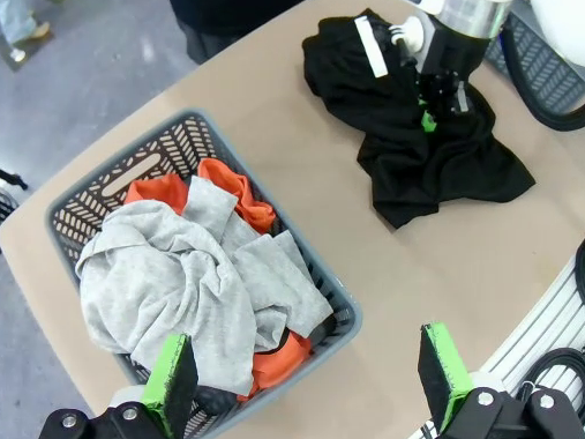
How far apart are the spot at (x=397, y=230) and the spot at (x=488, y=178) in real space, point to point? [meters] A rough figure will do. That's roughly 0.15 meters.
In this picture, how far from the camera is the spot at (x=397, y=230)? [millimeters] Depth: 537 millimeters.
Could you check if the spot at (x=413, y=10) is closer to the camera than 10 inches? No
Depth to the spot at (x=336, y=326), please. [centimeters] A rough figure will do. 46 centimeters from the camera.
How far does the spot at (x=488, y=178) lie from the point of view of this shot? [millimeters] That's 537 millimeters.
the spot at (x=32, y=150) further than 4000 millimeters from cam No
